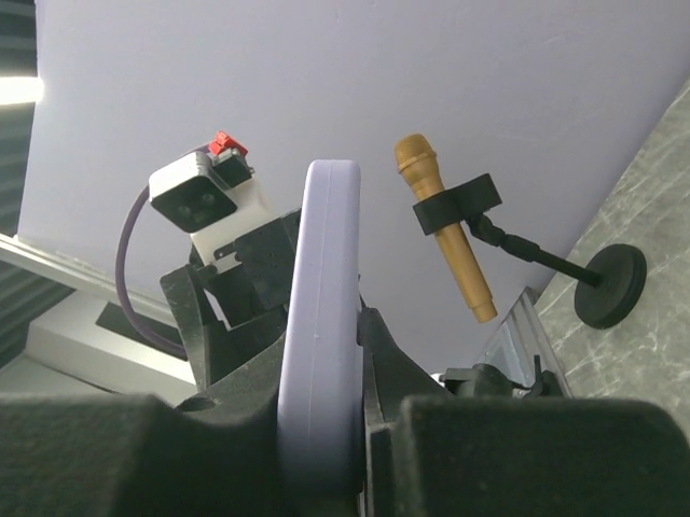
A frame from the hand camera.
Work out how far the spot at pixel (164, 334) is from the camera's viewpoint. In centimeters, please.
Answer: Roughly 96.8 cm
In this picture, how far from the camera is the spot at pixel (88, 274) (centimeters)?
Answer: Roughly 86.1 cm
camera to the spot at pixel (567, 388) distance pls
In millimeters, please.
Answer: Roughly 572 mm
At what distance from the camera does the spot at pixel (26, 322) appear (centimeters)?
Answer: Roughly 337.9 cm
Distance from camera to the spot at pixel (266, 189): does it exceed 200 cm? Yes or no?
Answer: No
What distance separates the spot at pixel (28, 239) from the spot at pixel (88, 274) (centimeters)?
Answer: Roughly 13.0 cm
